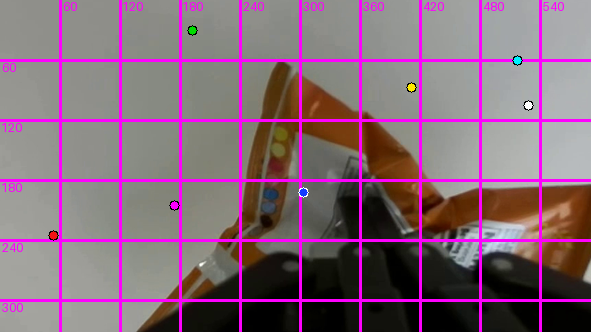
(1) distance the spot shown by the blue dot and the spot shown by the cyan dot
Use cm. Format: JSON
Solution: {"estimate_cm": 12.2}
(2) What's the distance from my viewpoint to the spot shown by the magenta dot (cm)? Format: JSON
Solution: {"estimate_cm": 25.1}
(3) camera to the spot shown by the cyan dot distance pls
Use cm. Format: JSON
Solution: {"estimate_cm": 22.5}
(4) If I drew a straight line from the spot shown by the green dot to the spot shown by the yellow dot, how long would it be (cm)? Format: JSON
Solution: {"estimate_cm": 10.2}
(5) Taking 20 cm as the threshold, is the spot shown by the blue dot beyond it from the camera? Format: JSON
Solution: {"estimate": false}
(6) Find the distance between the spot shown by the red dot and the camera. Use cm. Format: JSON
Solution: {"estimate_cm": 25.9}
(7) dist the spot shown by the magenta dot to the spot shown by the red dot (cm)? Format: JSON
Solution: {"estimate_cm": 6.9}
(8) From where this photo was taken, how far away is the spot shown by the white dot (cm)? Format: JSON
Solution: {"estimate_cm": 22.9}
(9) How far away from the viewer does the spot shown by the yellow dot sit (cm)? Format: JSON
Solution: {"estimate_cm": 23.0}
